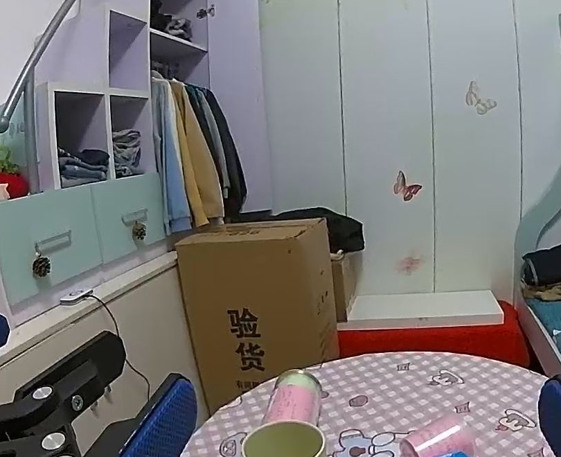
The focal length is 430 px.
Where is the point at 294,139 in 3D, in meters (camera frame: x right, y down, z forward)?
(0.054, -0.404, 1.932)

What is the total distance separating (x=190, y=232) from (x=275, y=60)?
901mm

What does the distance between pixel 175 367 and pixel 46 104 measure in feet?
2.961

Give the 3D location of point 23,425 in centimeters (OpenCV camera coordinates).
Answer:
(-7.6, 5.2, 9.6)

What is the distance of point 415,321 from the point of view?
1.594 m

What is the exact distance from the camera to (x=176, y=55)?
72.71 inches

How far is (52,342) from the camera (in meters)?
0.875

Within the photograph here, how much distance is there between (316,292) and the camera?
134.3cm

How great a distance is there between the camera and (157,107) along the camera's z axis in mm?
1510

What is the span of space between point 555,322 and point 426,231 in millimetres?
730

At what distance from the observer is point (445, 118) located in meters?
1.722

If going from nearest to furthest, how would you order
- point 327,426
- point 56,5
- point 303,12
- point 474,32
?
1. point 327,426
2. point 56,5
3. point 474,32
4. point 303,12

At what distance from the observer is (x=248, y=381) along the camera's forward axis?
4.580ft

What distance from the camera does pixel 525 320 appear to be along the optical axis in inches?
60.35

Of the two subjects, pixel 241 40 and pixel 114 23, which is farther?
pixel 241 40

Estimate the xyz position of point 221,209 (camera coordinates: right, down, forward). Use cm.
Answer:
(-23.0, -7.6, 165.0)

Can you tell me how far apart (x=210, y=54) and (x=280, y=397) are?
1.755 meters

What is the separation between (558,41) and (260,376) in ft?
6.144

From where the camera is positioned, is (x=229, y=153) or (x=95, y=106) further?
(x=229, y=153)

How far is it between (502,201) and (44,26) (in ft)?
6.835

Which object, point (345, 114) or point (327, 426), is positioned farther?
point (345, 114)

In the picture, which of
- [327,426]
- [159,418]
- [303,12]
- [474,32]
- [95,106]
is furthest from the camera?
[303,12]

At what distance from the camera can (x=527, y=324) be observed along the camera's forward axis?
148.7 centimetres
